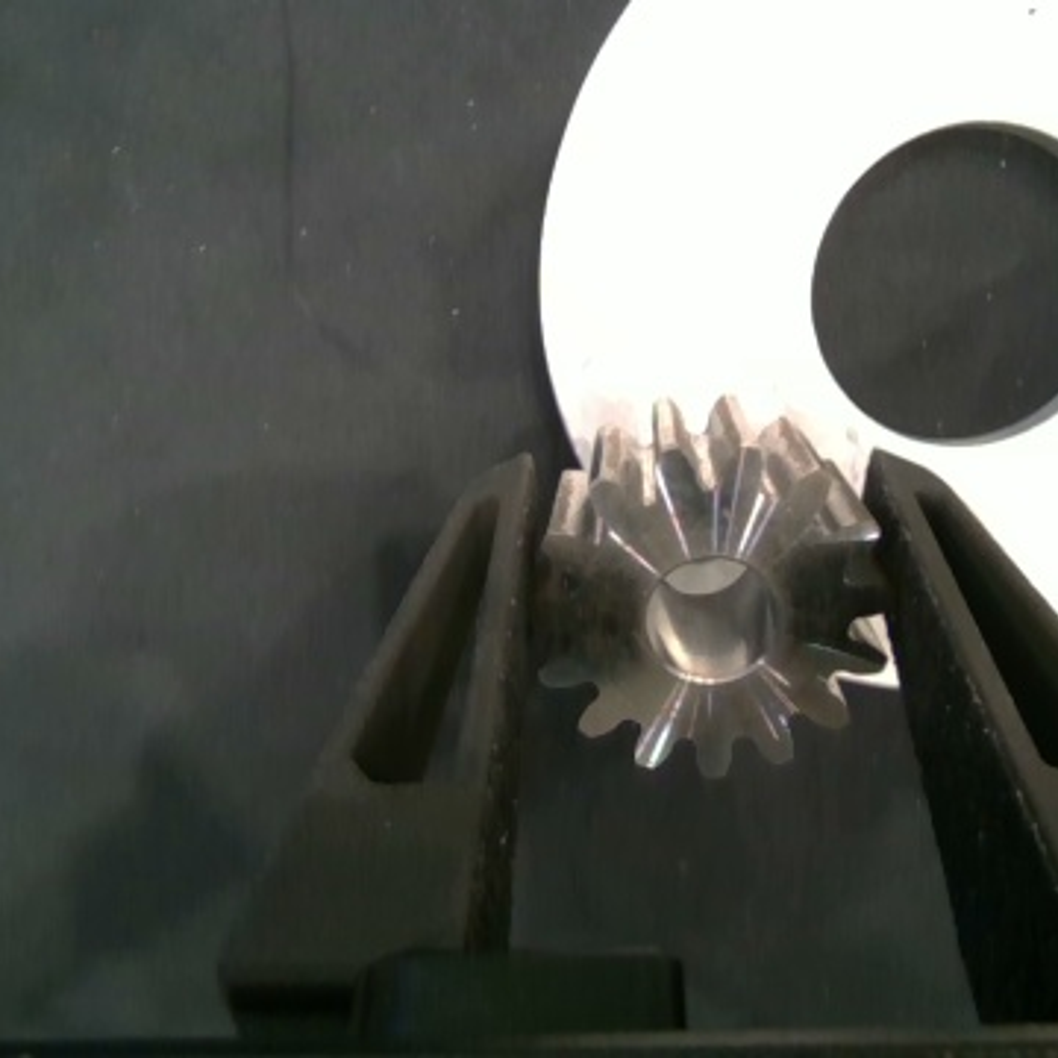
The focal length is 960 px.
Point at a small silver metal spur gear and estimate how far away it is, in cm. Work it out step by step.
Location: (706, 548)
Opposite edges: (712, 412), (712, 774)
Apparent size = 774 - 412 = 362 px
True size ~ 4.5 cm
Depth = focal length * true size / apparent size = 960 * 4.5 / 362 = 11.9 cm
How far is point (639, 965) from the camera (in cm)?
5.9
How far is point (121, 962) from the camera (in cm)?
20.5
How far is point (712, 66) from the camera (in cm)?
14.4
